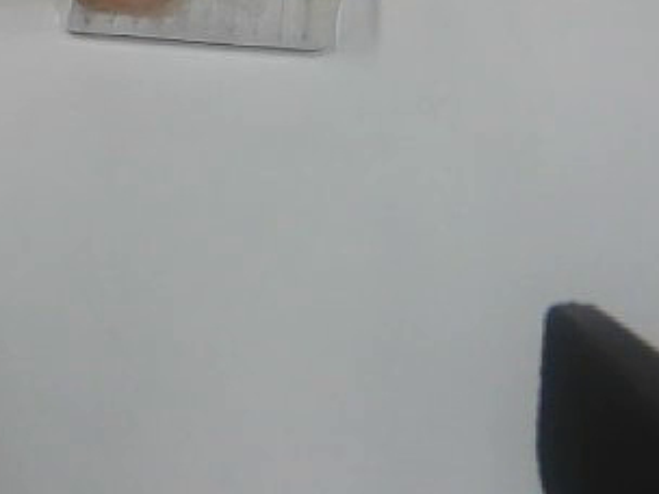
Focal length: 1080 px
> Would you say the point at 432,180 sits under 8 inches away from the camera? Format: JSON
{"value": false}
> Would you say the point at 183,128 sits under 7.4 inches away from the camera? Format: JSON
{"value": false}
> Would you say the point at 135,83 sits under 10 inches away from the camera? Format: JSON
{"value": false}
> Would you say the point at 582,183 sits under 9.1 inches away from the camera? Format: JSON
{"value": false}
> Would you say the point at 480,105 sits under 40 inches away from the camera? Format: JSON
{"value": true}
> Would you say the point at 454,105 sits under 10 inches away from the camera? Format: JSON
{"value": false}
